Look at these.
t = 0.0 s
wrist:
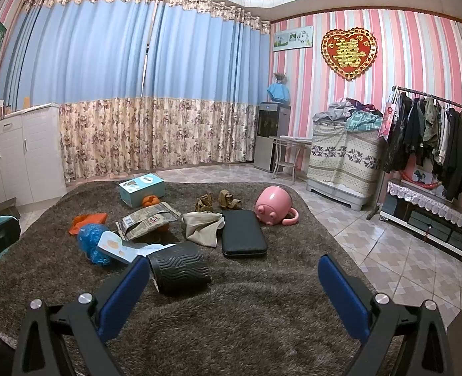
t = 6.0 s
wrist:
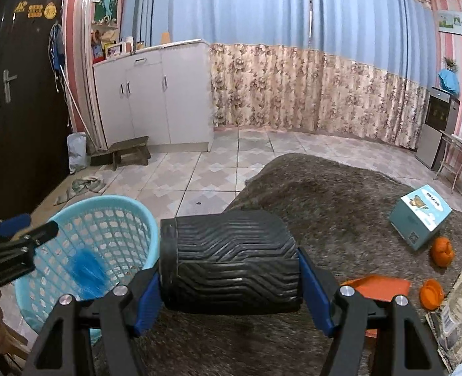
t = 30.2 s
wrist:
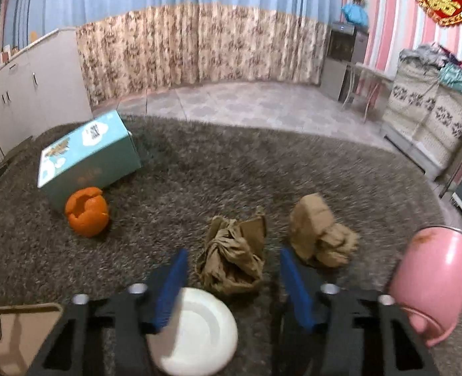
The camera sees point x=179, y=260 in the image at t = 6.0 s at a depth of 0.09 metres.
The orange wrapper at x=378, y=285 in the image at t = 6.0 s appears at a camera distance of 0.15 metres.
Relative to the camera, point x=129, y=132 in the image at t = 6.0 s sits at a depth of 1.60 metres.
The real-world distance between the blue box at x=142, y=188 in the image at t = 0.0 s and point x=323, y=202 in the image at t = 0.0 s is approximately 1.96 metres.
